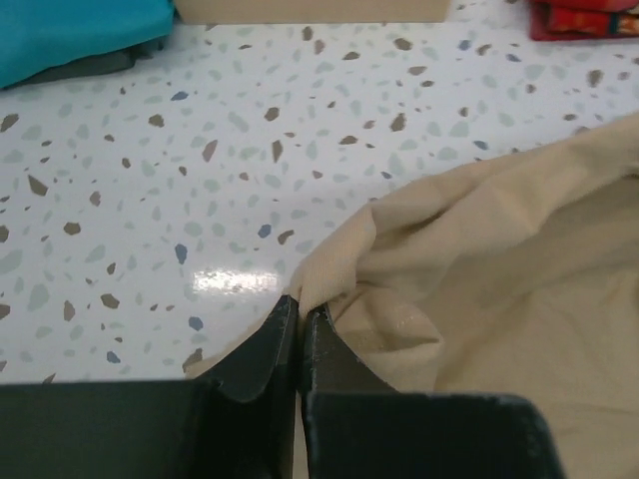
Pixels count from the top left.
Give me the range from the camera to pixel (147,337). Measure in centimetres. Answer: Approximately 37.9 cm.
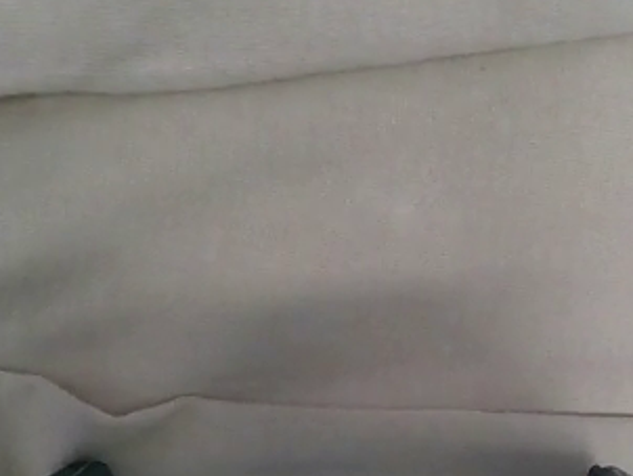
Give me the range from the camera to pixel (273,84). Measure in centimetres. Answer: Approximately 14.3 cm.
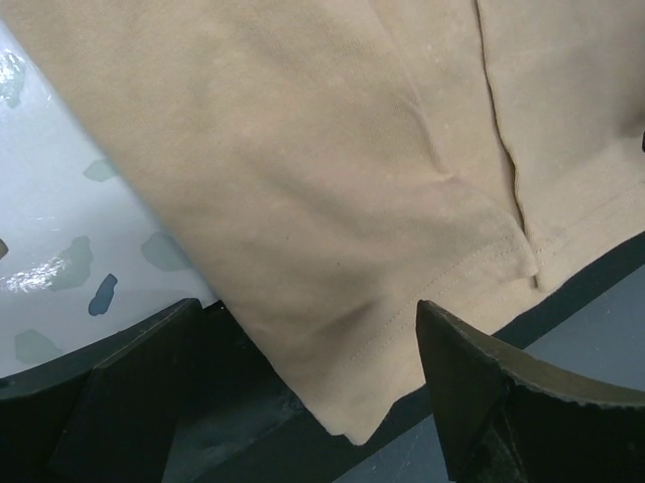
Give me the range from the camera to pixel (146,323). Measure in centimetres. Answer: Approximately 11.4 cm.
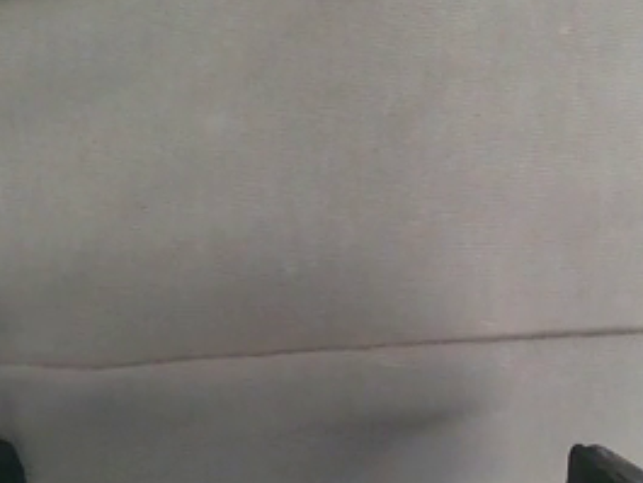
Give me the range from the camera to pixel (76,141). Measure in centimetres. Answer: Approximately 14.4 cm.
